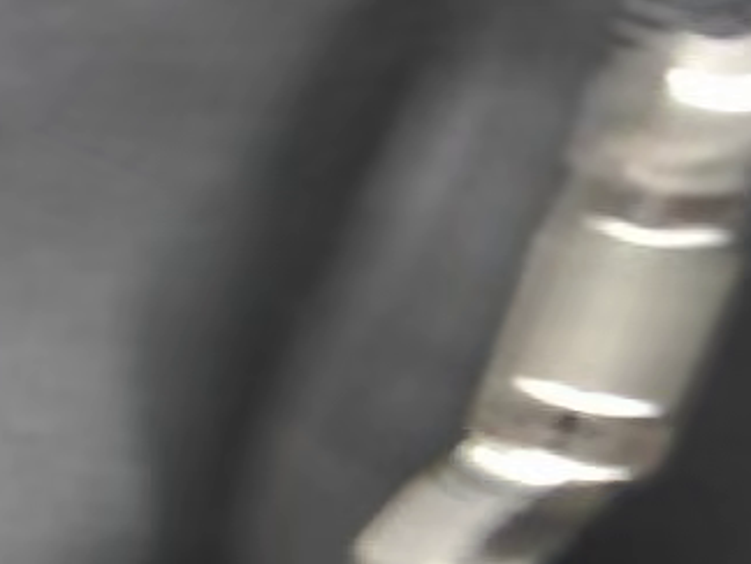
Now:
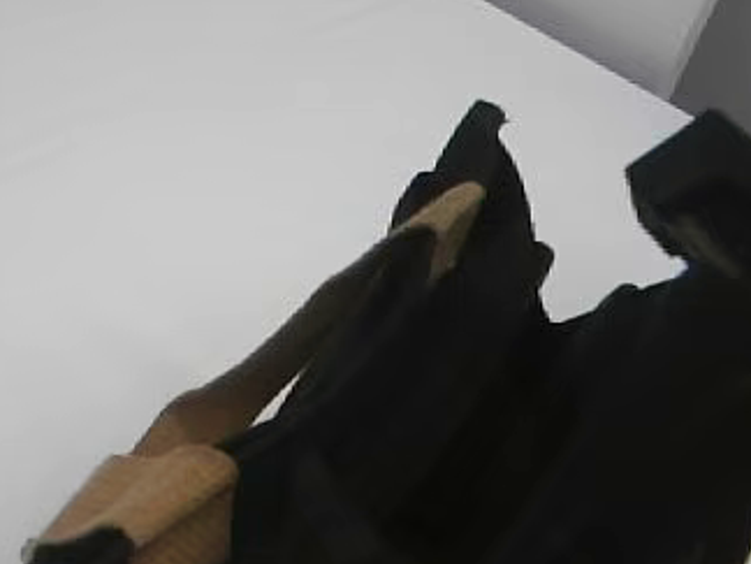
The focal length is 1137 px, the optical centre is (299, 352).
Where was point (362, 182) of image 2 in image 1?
out of view
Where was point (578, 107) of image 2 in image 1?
out of view
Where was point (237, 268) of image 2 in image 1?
out of view
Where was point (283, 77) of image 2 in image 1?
out of view
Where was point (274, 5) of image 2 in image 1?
out of view
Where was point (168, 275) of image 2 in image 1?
out of view
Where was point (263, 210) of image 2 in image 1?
out of view
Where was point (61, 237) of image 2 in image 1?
out of view
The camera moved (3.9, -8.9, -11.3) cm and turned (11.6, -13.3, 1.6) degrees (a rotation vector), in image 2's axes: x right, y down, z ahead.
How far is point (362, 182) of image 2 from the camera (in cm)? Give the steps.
In image 1: out of view, so can't triangulate
Estimated depth ≈ 59.4 cm
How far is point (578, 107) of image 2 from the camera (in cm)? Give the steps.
In image 1: out of view, so can't triangulate
Estimated depth ≈ 68.3 cm
